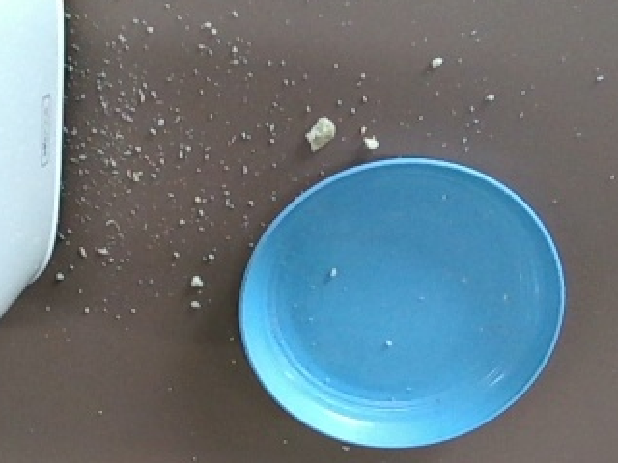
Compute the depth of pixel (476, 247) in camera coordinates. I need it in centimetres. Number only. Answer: 46.4
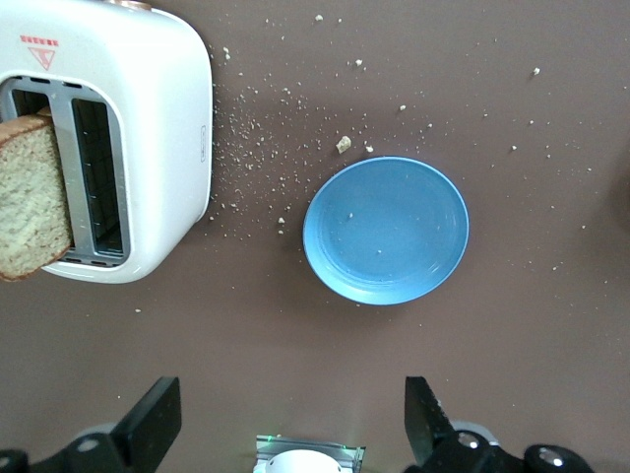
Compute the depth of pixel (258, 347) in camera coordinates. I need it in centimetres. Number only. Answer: 57.8
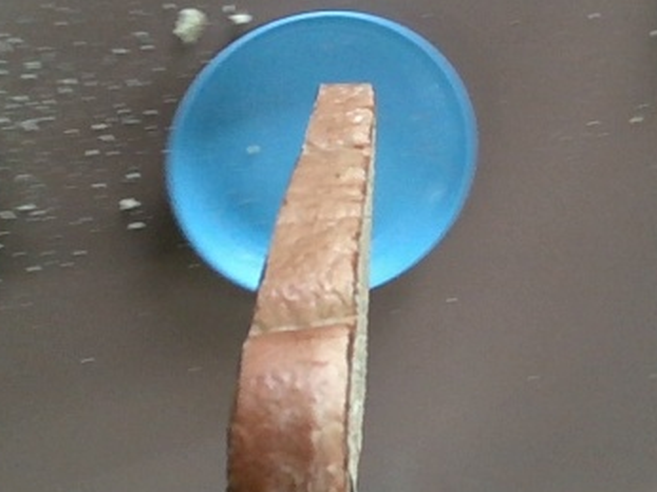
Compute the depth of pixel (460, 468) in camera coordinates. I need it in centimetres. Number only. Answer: 66.4
